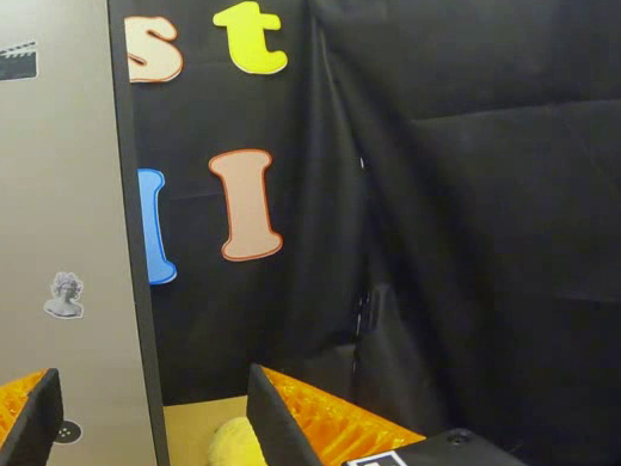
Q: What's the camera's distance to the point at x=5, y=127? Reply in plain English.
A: In camera coordinates, the point at x=5, y=127 has a depth of 0.260 m.
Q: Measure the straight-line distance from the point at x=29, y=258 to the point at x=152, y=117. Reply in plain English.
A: A string stretched from the point at x=29, y=258 to the point at x=152, y=117 would measure 0.675 m.
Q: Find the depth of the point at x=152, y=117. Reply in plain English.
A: The camera is separated from the point at x=152, y=117 by 0.847 m.
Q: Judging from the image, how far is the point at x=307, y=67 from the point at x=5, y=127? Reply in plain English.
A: The point at x=5, y=127 lies at a distance from the point at x=307, y=67 of about 0.984 m.
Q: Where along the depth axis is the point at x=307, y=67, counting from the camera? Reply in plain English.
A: In camera coordinates, the point at x=307, y=67 has a depth of 1.083 m.
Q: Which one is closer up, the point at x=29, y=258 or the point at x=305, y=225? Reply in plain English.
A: Of the two, the point at x=29, y=258 and the point at x=305, y=225, the one nearest the camera is the point at x=29, y=258.
